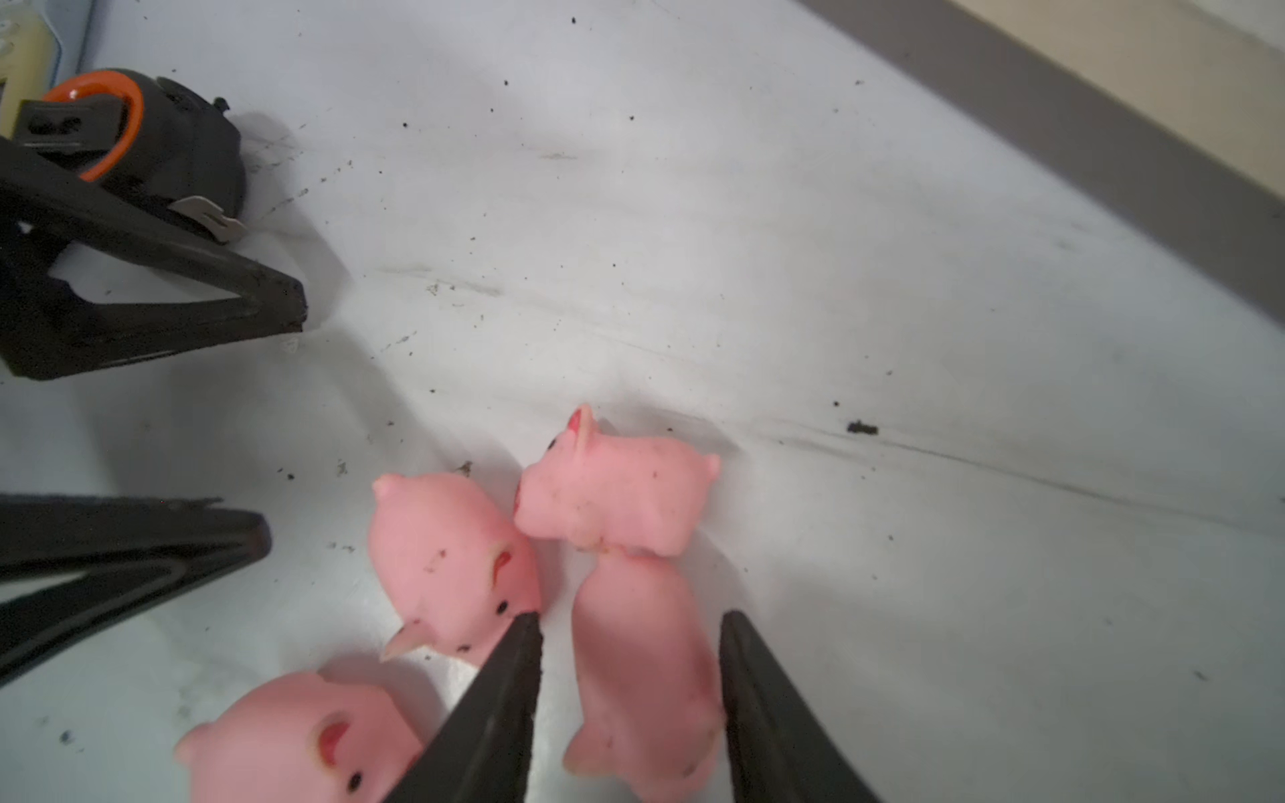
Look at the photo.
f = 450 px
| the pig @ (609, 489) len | 3.9 cm |
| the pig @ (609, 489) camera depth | 9.9 cm |
